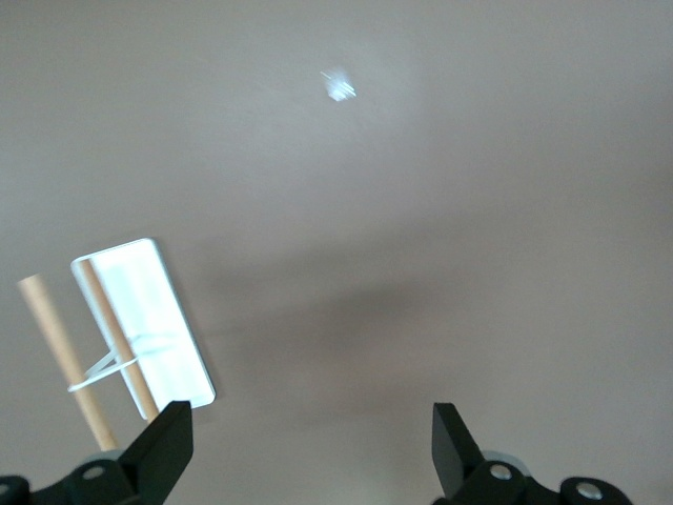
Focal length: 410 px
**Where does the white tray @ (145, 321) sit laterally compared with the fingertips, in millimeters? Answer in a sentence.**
The left/right displacement of the white tray @ (145, 321) relative to the tool tip is 247 millimeters left.

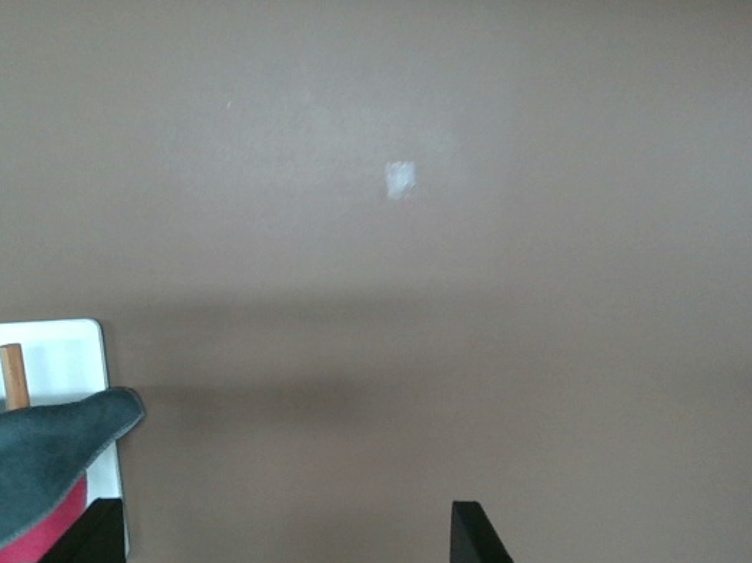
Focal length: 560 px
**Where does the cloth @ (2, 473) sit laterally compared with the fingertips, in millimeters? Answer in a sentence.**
The left/right displacement of the cloth @ (2, 473) relative to the tool tip is 222 millimeters left.

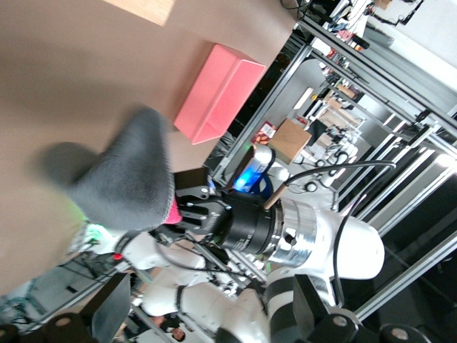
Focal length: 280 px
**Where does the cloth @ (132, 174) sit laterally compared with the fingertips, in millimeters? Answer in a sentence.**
The left/right displacement of the cloth @ (132, 174) relative to the tool tip is 115 millimeters left.

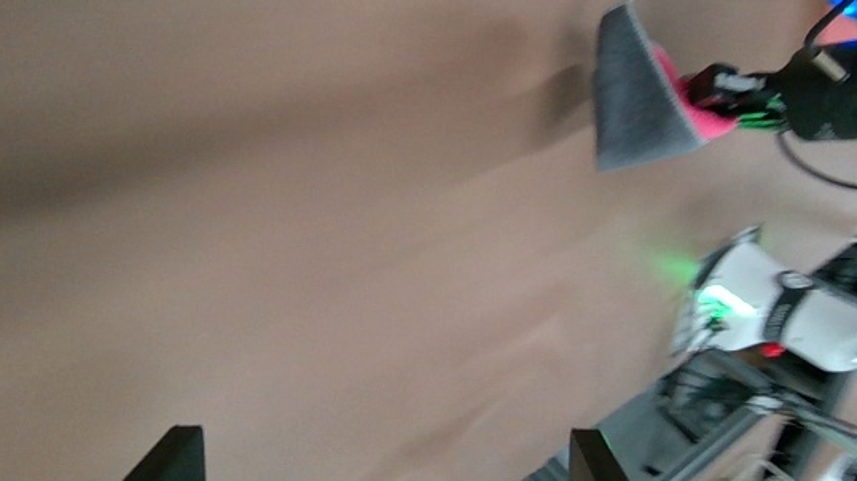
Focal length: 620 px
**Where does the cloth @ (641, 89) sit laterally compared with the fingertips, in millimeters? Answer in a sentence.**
The left/right displacement of the cloth @ (641, 89) relative to the tool tip is 194 millimeters right.

